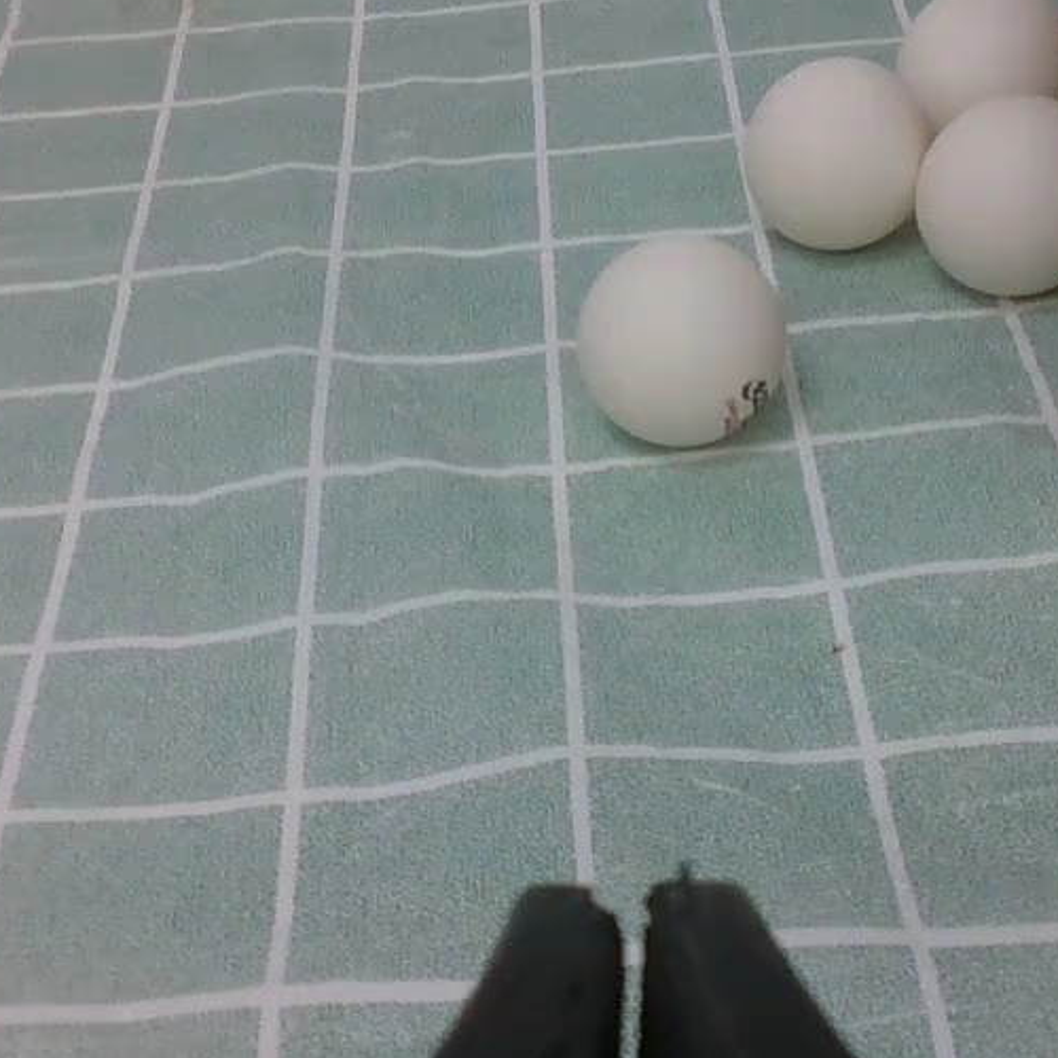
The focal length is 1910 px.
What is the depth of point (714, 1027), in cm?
9.5
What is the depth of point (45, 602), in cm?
34.6
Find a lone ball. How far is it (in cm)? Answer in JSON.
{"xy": [682, 341], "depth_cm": 35.1}
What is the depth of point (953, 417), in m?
0.367
